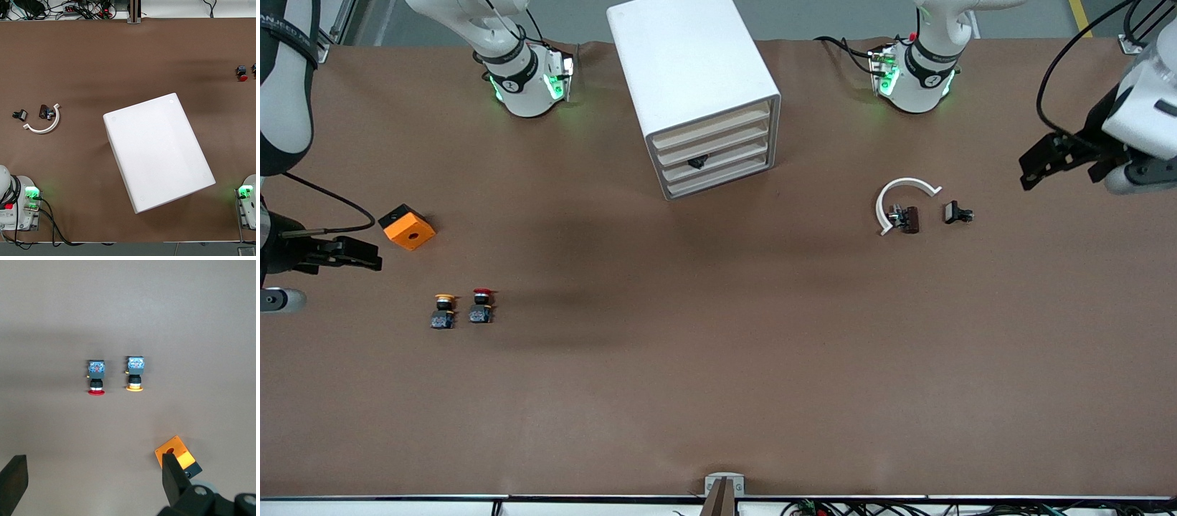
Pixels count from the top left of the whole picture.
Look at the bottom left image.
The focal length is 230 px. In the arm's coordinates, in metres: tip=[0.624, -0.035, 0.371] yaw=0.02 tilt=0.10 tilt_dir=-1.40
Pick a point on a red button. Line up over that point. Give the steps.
Red button: pixel (96, 377)
Spot straight below the gripper: (100, 368)
Offset right in the image ≈ -0.010 m
Offset up in the image ≈ -0.021 m
Image right, in the arm's axes = (cos(yaw), sin(yaw)) = (cos(0.02), sin(0.02)) = (1.000, 0.020)
Image up, in the arm's axes = (-sin(yaw), cos(yaw)) = (-0.020, 1.000)
Move = offset right * image right + offset up * image up = -0.010 * (1.000, 0.020) + (-0.021) * (-0.020, 1.000) = (-0.010, -0.021) m
New position = tip + move = (0.624, -0.035) + (-0.010, -0.021) = (0.614, -0.056) m
Distance to move = sqrt((-0.010)^2 + (-0.021)^2) = 0.023 m
Lined up to begin with (within 0.02 m)? 0.023 >= 0.02, so no
